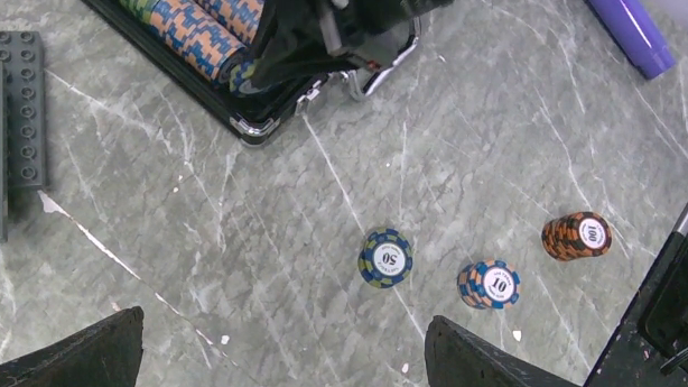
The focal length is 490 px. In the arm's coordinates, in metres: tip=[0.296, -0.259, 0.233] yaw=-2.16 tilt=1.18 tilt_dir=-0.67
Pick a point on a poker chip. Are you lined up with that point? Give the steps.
Poker chip: pixel (384, 263)
Spot straight below the gripper: (234, 370)
Offset right in the picture: about 0.114 m
Offset up in the picture: about 0.086 m
Picture right, in the arm's axes = (cos(yaw), sin(yaw)) = (cos(-2.16), sin(-2.16)) = (-0.556, -0.831)
Picture up, in the arm's axes = (-sin(yaw), cos(yaw)) = (0.831, -0.556)
Move = offset right * picture right + offset up * picture up = 0.114 * (-0.556, -0.831) + 0.086 * (0.831, -0.556) = (0.008, -0.143) m
New position = tip + move = (0.296, -0.259) + (0.008, -0.143) = (0.304, -0.402) m
Length of the move = sqrt(0.008^2 + (-0.143)^2) = 0.143 m
Lined up (within 0.02 m)? 0.143 >= 0.02, so no
